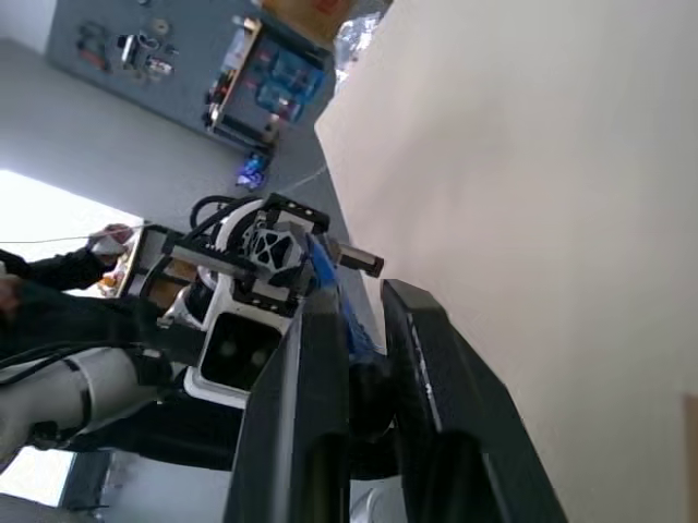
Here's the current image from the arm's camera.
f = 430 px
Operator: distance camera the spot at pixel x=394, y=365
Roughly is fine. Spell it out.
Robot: eight centimetres
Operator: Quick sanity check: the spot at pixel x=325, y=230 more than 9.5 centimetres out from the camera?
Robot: yep
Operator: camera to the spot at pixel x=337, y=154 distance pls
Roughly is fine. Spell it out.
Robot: fifty-four centimetres
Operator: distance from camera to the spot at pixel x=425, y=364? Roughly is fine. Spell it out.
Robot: seven centimetres
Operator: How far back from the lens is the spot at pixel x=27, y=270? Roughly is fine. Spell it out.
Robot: ninety-four centimetres
